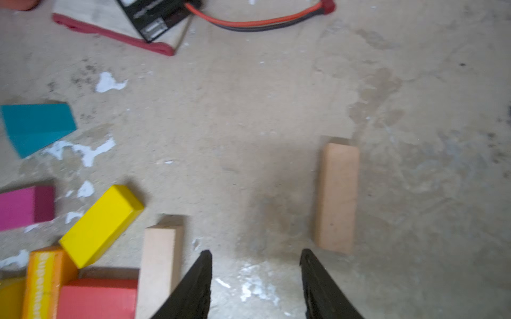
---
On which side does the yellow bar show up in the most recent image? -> left
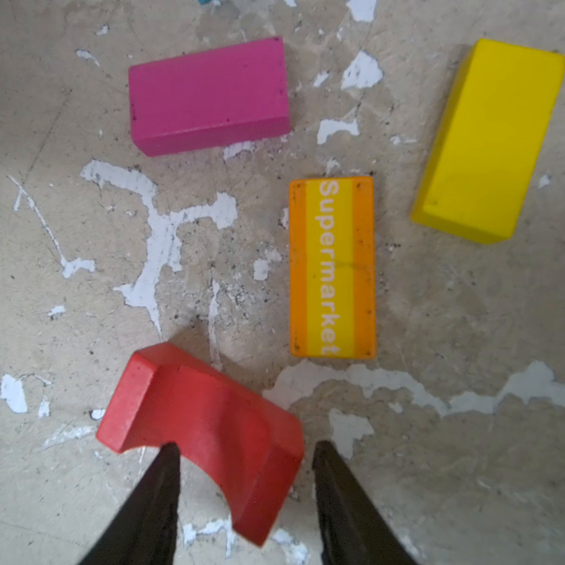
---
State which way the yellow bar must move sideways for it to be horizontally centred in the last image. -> left
